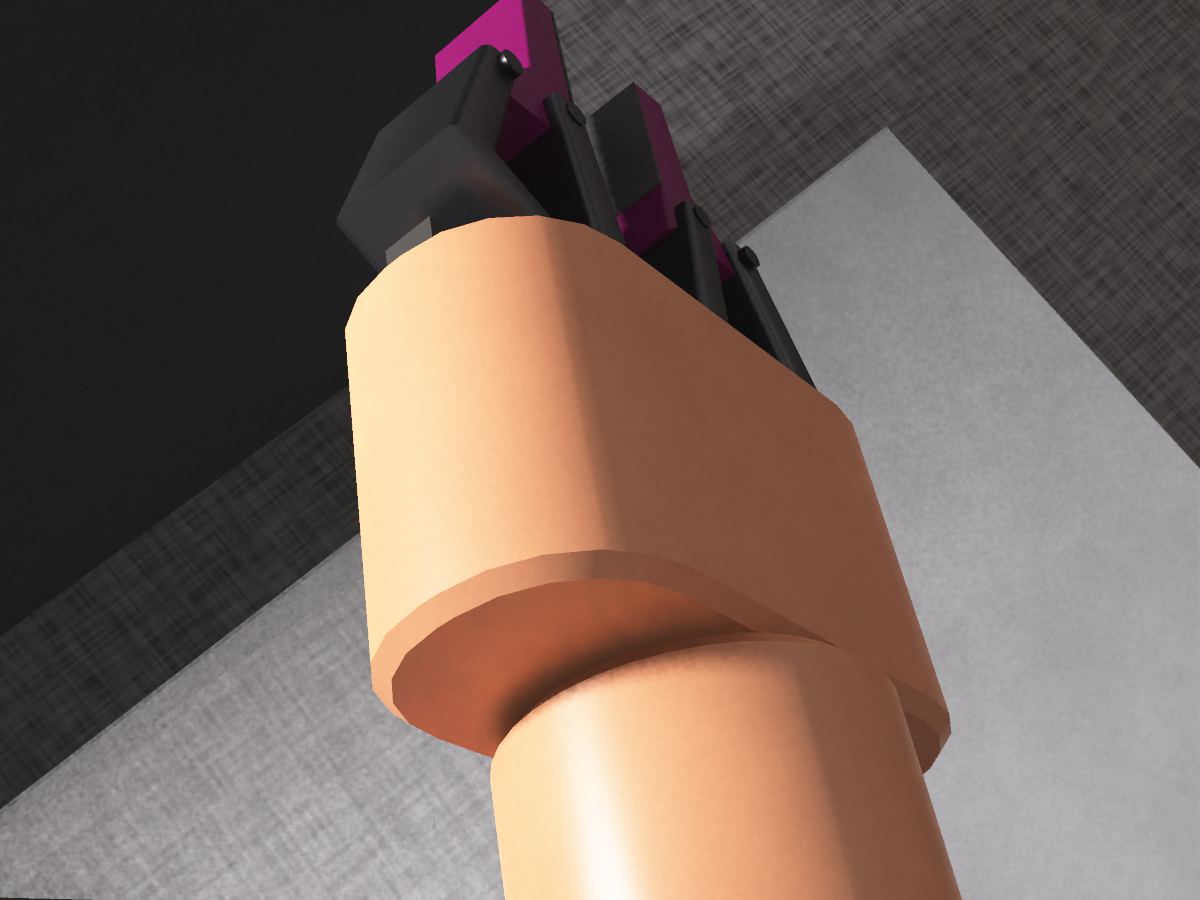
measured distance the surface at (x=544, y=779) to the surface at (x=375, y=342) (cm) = 6.1
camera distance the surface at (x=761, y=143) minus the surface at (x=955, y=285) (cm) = 85.5
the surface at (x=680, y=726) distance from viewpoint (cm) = 17.0
